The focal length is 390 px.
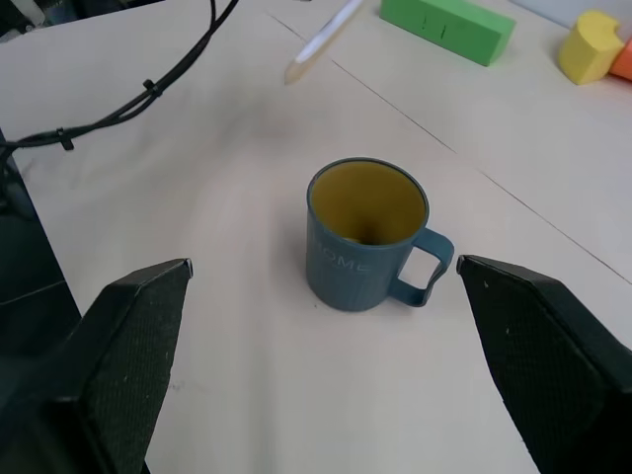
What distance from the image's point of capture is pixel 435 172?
0.42 metres

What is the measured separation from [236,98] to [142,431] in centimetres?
45.6

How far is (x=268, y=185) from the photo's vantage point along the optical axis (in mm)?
389

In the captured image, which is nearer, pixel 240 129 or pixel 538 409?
pixel 538 409

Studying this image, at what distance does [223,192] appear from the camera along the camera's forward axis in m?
0.38

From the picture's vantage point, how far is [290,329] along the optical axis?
0.30 m

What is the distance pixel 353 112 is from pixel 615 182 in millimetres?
298

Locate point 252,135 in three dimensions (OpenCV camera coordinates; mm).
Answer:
(-65, -113, 435)

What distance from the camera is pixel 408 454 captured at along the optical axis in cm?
24.9

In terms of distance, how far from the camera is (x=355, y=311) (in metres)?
0.30

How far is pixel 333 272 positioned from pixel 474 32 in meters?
0.48

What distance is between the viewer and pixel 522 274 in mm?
81

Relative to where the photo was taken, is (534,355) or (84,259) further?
(84,259)

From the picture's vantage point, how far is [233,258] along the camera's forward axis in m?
0.34

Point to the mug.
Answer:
(366,237)

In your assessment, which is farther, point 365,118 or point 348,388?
point 365,118

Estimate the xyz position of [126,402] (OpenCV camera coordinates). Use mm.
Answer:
(-31, 28, 65)

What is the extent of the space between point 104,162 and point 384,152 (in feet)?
0.98
